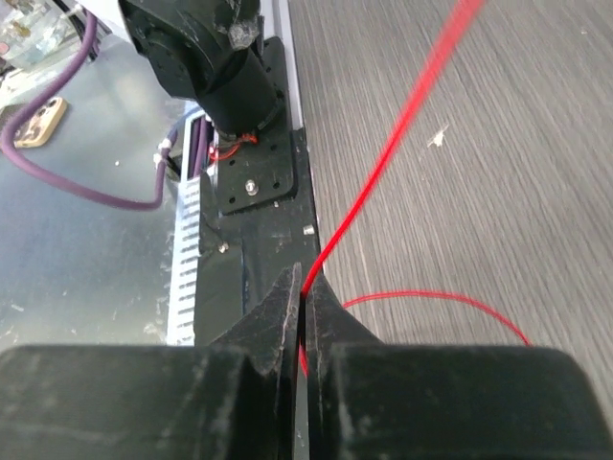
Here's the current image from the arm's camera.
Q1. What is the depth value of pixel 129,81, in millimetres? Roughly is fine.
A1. Looks like 513mm.

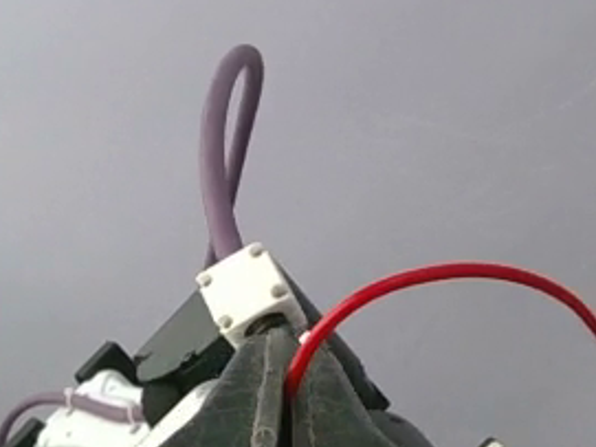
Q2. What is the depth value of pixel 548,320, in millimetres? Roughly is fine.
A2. Looks like 917mm.

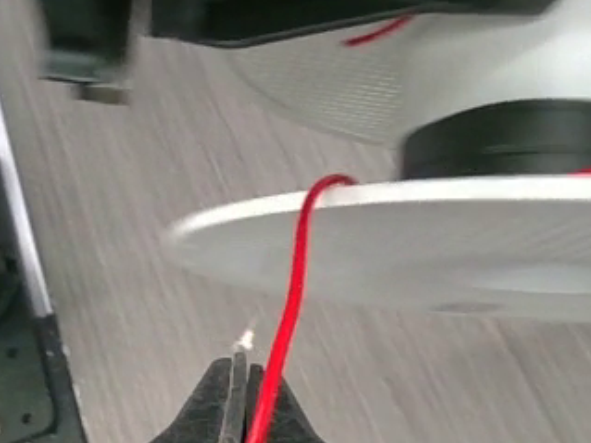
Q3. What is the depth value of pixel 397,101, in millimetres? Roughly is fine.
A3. Looks like 225mm.

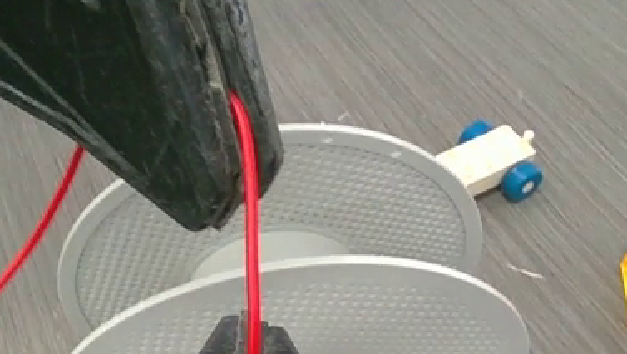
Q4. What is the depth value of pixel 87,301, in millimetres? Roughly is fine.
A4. Looks like 323mm.

